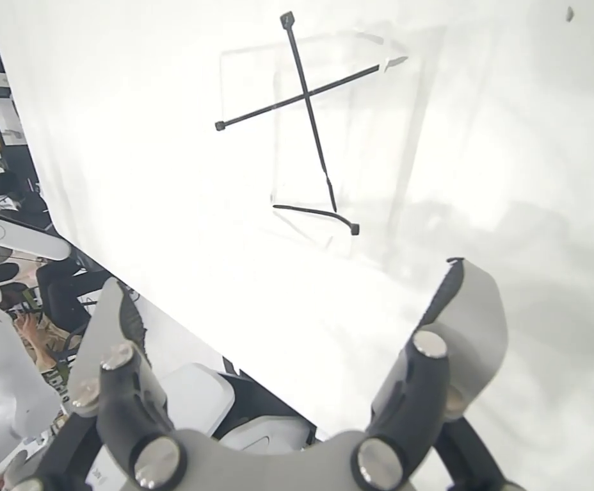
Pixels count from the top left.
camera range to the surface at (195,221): 11 in
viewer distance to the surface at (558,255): 5 in
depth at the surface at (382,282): 7 in
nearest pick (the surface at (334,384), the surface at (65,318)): The surface at (334,384)
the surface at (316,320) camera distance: 9 in
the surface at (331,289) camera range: 8 in
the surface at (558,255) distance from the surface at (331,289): 5 in
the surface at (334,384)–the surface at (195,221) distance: 8 in
